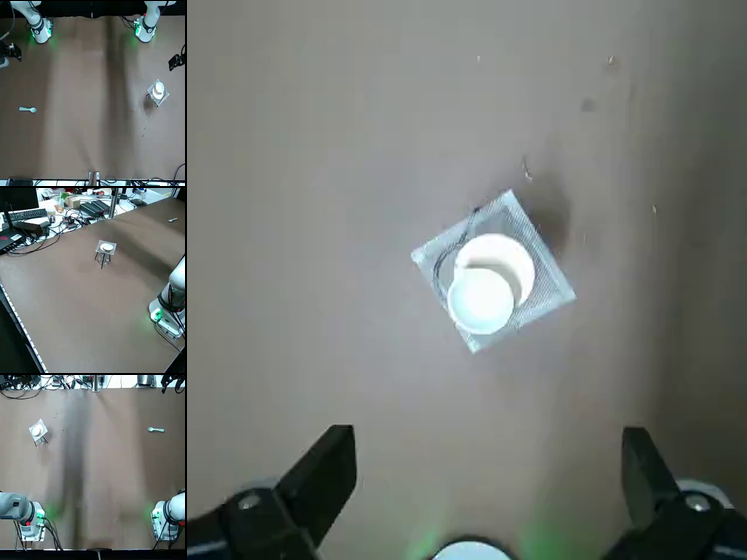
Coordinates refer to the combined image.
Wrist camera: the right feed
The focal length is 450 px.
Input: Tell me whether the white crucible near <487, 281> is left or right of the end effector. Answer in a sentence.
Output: Aligning the TCP with the white crucible near <487, 281> requires a shift to the left.
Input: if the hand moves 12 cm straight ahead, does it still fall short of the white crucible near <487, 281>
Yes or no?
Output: yes
